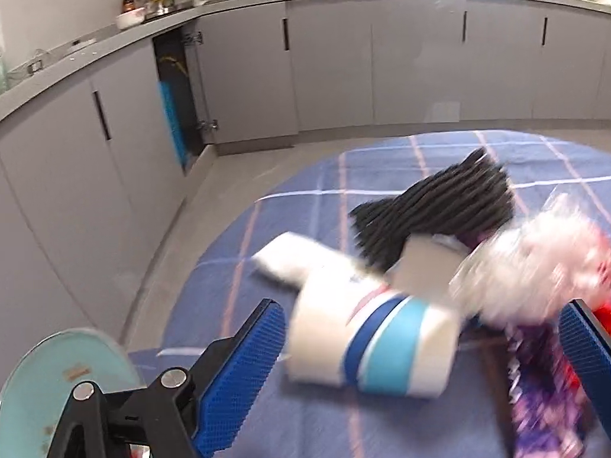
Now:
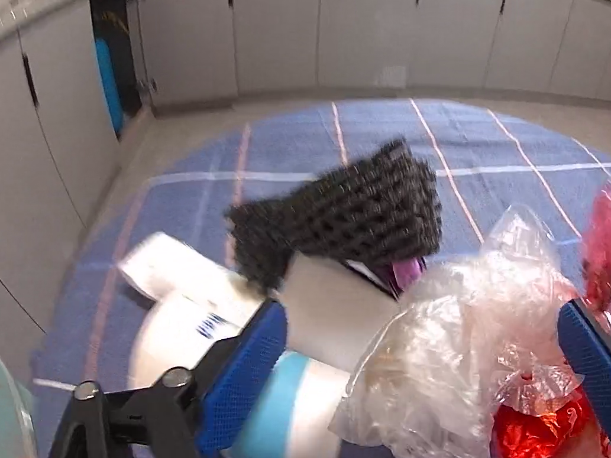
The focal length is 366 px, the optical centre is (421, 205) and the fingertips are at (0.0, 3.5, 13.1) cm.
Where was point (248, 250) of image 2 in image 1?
[373, 234]
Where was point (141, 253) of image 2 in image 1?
[273, 245]
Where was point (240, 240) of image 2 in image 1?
[366, 228]
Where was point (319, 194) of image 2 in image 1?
[426, 188]
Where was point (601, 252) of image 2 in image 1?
out of view
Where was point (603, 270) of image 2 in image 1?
out of view
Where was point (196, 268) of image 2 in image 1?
[322, 255]
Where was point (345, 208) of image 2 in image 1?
[449, 195]
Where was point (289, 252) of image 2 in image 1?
[404, 234]
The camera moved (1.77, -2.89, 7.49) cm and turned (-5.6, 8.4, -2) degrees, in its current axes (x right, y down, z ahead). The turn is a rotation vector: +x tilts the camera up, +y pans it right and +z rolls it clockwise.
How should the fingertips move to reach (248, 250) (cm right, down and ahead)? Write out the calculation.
Match in image 1: (373, 234)
Lens distortion: too large to triangulate
Depth ≈ 16.7 cm
Right of the camera ≈ -8.6 cm
Down from the camera ≈ 2.3 cm
From the fingertips = (right, down, depth) - fingertips = (-8.6, 2.3, 16.7) - (0.0, 3.5, 13.1) = (-8.6, -1.2, 3.6) cm
If I closed now, would that point be between the fingertips? no
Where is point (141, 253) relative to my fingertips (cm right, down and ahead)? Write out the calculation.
Match in image 1: (273, 245)
Lens distortion: too large to triangulate
Depth ≈ 17.7 cm
Right of the camera ≈ -17.4 cm
Down from the camera ≈ 3.0 cm
From the fingertips = (right, down, depth) - fingertips = (-17.4, 3.0, 17.7) - (0.0, 3.5, 13.1) = (-17.4, -0.5, 4.6) cm
If I closed now, would that point be between the fingertips? no
